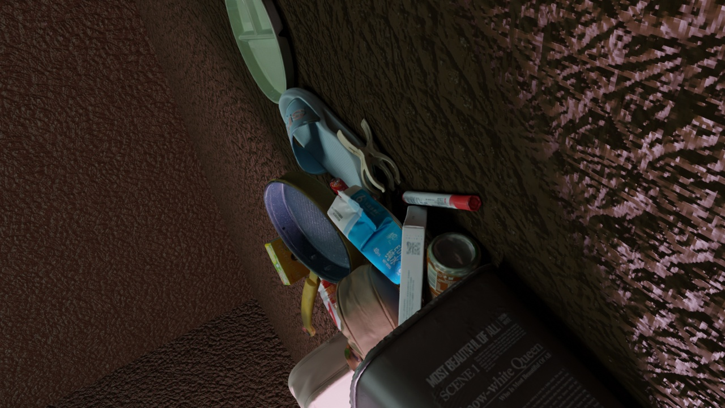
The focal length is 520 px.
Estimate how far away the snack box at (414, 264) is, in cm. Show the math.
Opposite edges: (415, 206), (408, 318)
Real size: about 13.1 cm
Size in pixels = sqrt((415 - 408)^2 + (318 - 206)^2) = 112 px
Distance from the camera = focal length * real size / size in pixels = 520 * 13.1 / 112 = 60.8 cm
